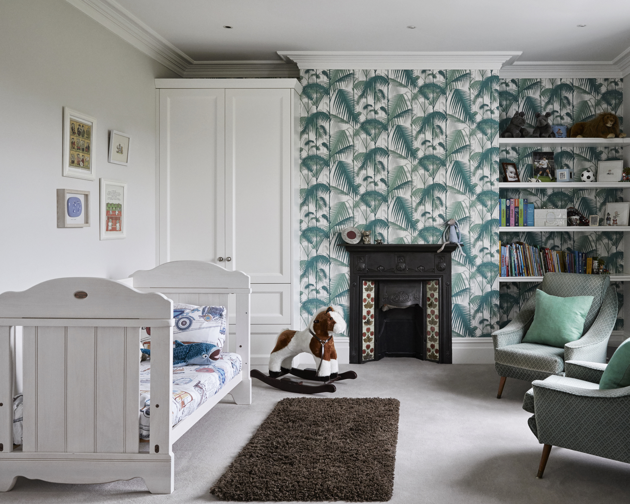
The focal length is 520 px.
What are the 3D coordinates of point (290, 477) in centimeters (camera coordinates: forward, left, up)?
(233, 11, -101)

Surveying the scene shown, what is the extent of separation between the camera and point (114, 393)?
2199 millimetres

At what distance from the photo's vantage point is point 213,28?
153 inches

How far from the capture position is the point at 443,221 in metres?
4.59

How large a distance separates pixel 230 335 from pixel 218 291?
1.15 meters

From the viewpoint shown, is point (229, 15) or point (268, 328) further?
point (268, 328)

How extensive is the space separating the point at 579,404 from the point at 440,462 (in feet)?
2.34

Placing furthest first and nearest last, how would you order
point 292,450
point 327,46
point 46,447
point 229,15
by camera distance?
point 327,46
point 229,15
point 292,450
point 46,447

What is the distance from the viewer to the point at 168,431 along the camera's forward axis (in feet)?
7.20

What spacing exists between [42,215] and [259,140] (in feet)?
6.27

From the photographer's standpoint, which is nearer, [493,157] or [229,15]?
[229,15]

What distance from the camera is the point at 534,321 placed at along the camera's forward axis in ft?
12.4

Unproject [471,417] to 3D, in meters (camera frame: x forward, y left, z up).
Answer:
(3.19, -0.95, -1.01)

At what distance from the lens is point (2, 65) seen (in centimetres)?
258

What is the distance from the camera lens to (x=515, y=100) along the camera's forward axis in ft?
15.7

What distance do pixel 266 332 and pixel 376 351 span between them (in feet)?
3.36

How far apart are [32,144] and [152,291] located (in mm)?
1150

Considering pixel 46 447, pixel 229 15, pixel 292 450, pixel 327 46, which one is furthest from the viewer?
pixel 327 46

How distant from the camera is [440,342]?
4.58 metres

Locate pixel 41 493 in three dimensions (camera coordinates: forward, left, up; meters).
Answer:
(2.23, 1.17, -1.03)

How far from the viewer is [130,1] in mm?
3381

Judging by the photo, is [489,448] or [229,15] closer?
[489,448]

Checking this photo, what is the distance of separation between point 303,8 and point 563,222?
9.34 ft
